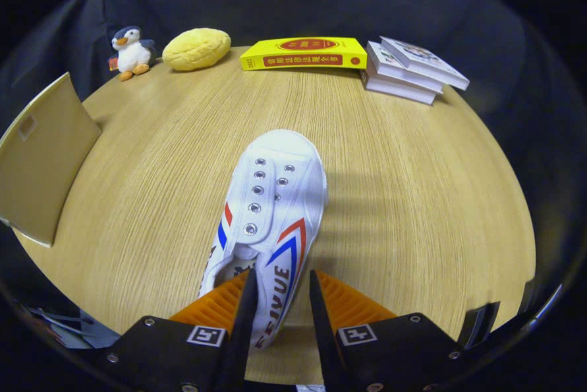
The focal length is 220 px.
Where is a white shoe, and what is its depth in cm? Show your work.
Position in the image: (276, 202)
Opposite edges: (219, 224), (309, 250)
Span in the image = sqrt((309 - 219)^2 + (250 - 224)^2) = 94 px
Physical span ≈ 6.9 cm
Depth = focal length * physical span / span in the image = 220 * 6.9 / 94 = 16.1 cm
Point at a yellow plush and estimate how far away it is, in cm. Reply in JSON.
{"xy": [197, 48], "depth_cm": 36.3}
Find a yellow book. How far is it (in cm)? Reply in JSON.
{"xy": [319, 51], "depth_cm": 33.8}
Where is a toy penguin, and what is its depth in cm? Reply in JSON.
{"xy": [144, 57], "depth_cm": 44.7}
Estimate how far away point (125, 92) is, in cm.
40.6
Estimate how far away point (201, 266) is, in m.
0.184
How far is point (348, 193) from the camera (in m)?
0.233
